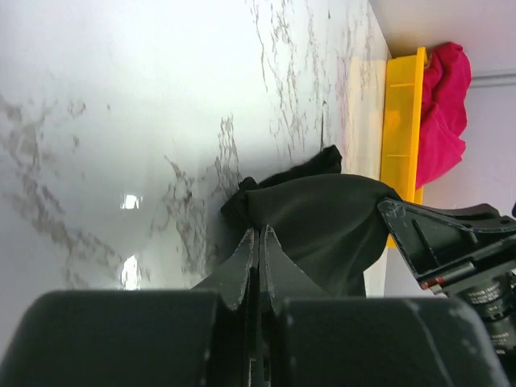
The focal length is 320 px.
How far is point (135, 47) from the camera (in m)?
0.126
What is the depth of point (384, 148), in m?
0.584
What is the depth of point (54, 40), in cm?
10.0
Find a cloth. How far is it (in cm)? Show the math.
Position in the image: (447, 80)
Opposite edges: (440, 176), (450, 42)
Span in the image = √((450 − 440)² + (176 − 42)²) = 134 px
Real span ≈ 25.9 cm
Distance = focal length × real span ÷ span in the image = 320 × 25.9 ÷ 134 = 61.9 cm
